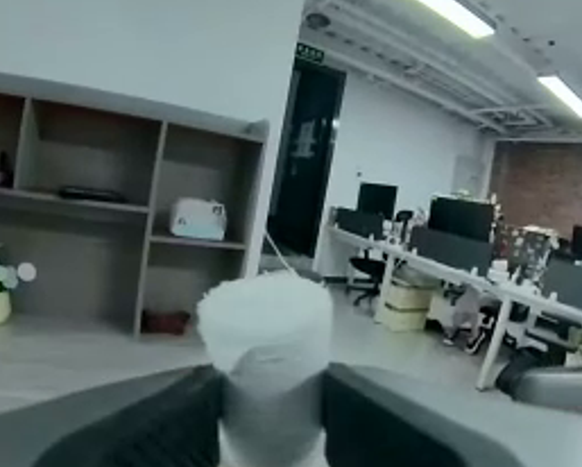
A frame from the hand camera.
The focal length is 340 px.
Q: How far into the scene is the spot at pixel (374, 198), counting from the camera? Use metres. A rough figure will do. Leave out the unit.
A: 3.5
Q: What is the Euclidean distance between the spot at pixel (347, 159) and the spot at pixel (374, 198)? Use metres. A rough figure will do. Leave out the unit.
A: 0.7
Q: From where this photo was taken, how far away is the spot at pixel (347, 159)? Use metres. A rough figure will do. Leave out the unit.
A: 4.0
Q: From where this photo was taken, how far away is the spot at pixel (291, 236)? Use metres. A rough figure will do. Leave out the unit.
A: 4.3
Q: Say the depth of the spot at pixel (422, 44). Use metres. A rough figure will do. Leave out the unit.
A: 2.8
Q: From this vantage point, how far off is the spot at pixel (87, 214)? Use metres. A rough figure will do. Leave out the unit.
A: 0.8
Q: Farther one, the spot at pixel (334, 112) or the spot at pixel (447, 209)?
A: spot at pixel (334, 112)
